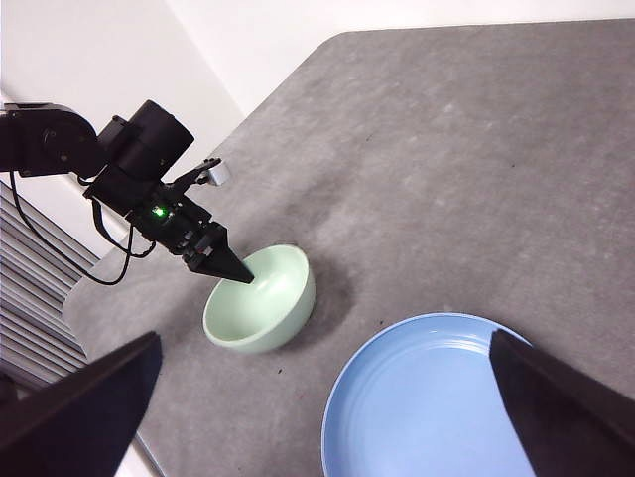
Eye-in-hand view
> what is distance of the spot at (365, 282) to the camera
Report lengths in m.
That's 0.51m.
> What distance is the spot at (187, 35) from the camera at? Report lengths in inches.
Roughly 55in.
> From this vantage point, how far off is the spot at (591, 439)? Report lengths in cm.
8cm, roughly.
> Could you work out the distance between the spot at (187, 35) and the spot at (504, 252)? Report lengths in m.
Approximately 1.30m.
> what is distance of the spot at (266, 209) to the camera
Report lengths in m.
It's 0.69m away.
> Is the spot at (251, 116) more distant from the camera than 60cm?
Yes
